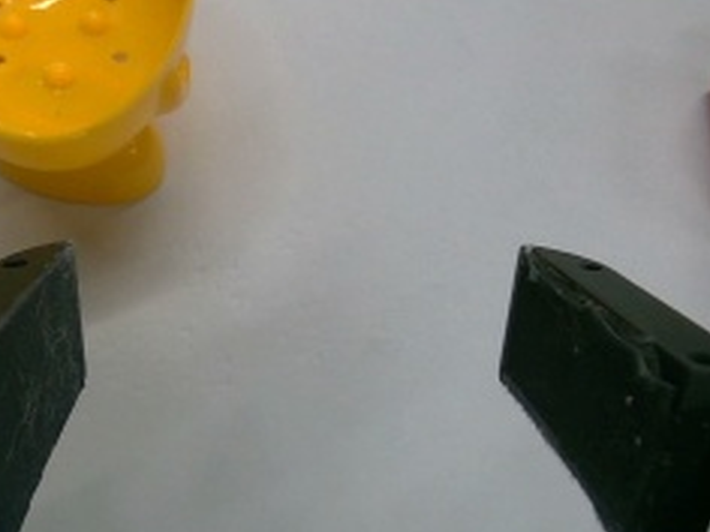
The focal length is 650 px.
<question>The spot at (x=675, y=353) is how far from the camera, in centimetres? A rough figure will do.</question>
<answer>8 centimetres, roughly.</answer>
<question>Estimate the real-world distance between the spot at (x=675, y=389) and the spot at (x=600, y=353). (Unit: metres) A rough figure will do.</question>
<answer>About 0.01 metres.</answer>
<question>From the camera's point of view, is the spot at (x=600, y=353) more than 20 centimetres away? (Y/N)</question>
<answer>N</answer>
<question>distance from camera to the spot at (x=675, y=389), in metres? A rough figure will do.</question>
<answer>Maybe 0.08 metres.</answer>
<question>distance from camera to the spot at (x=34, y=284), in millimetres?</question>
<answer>Roughly 84 millimetres from the viewpoint.</answer>
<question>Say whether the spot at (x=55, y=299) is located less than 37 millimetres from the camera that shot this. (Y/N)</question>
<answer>N</answer>
